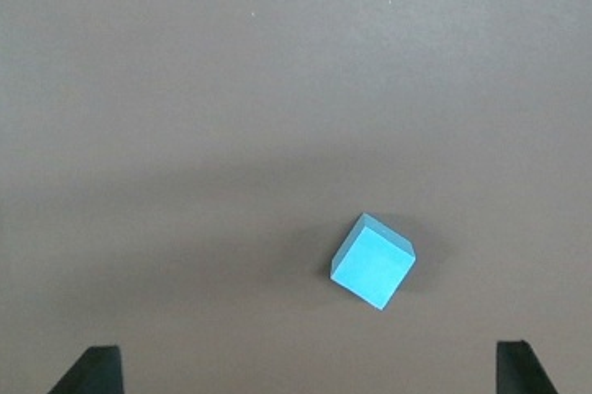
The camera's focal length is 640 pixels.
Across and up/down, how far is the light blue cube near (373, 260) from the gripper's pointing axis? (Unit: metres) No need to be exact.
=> right by 0.03; down by 0.12
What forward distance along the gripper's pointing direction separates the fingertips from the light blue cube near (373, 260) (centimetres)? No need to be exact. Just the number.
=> 42
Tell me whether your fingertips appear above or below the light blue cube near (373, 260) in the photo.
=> below
